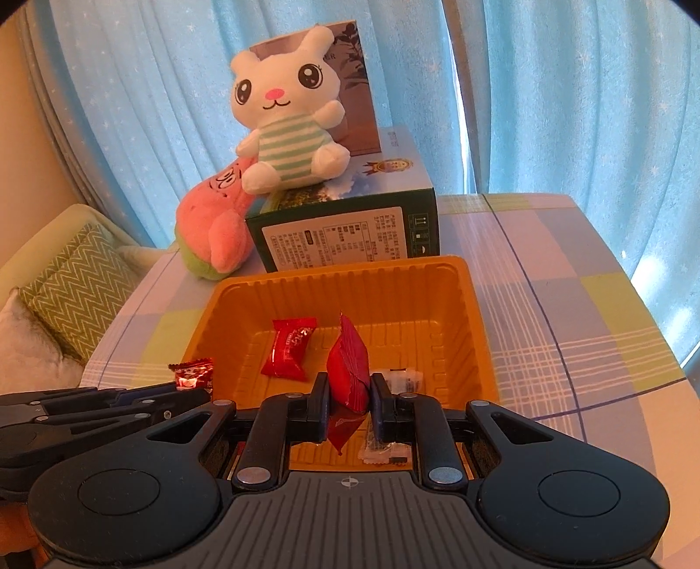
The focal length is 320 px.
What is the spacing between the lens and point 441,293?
1.030 ft

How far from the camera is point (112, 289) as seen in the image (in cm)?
90.2

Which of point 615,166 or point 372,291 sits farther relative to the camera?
point 615,166

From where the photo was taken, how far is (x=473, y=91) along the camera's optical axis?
1.368 ft

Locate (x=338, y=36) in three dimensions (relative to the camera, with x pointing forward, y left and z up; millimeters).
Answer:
(288, 12, 307)

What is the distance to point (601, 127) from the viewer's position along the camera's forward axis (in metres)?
0.391

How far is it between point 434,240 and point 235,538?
1.095 feet

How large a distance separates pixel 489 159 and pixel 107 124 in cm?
118.1

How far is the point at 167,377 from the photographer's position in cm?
36.1

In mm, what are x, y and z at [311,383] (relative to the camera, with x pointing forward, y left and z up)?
(313, 37, -78)

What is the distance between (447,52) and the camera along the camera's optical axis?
0.382 meters

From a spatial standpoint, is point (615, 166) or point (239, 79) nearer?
point (239, 79)

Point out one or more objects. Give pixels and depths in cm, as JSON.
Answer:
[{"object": "dark green carton", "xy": [350, 232], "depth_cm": 33.8}, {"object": "orange plastic tray", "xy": [472, 315], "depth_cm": 25.2}, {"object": "sofa cushion", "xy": [74, 289], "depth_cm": 79.9}, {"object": "red twist-wrapped candy", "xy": [291, 350], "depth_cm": 31.2}, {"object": "white rabbit plush", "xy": [288, 114], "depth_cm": 28.7}, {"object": "flat red snack packet", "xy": [348, 372], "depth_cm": 12.4}]

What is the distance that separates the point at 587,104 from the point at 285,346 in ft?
1.984

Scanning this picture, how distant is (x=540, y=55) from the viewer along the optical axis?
0.367 metres

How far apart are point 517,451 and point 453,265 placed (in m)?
0.251

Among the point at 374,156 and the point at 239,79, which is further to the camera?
the point at 374,156

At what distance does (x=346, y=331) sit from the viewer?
140 mm
